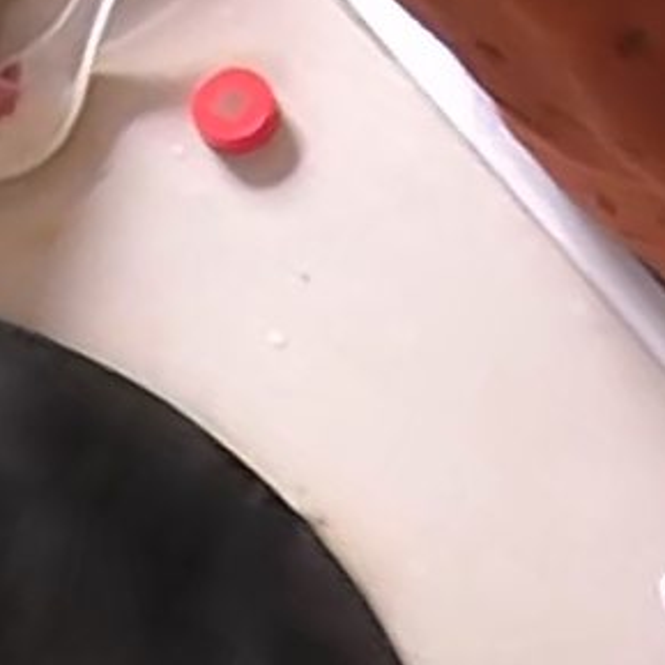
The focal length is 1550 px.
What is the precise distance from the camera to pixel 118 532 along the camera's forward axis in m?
0.549

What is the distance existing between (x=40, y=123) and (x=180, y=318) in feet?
0.329

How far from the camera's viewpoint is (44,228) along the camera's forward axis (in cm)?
59.8

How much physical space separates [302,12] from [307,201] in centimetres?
8.0

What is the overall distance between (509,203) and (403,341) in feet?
0.218

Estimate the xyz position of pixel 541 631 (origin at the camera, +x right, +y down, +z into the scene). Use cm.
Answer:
(7.2, 10.3, 52.9)

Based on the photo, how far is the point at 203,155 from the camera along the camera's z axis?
0.601 meters

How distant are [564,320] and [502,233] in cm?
4.1

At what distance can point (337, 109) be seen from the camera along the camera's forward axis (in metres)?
0.598

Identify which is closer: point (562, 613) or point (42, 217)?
point (562, 613)

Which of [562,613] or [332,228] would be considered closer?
[562,613]

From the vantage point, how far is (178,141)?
60.5 cm

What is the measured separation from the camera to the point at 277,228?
58.9 centimetres

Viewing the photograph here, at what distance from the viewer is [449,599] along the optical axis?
538 mm

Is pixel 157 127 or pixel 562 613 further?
pixel 157 127

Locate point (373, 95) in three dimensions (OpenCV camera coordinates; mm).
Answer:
(16, -91, 597)

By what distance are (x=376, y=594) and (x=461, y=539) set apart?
0.115 ft

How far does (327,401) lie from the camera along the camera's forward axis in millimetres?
563

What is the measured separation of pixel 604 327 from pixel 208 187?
161mm

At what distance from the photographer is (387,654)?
1.749ft

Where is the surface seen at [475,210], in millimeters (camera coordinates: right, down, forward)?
(53, -46, 579)
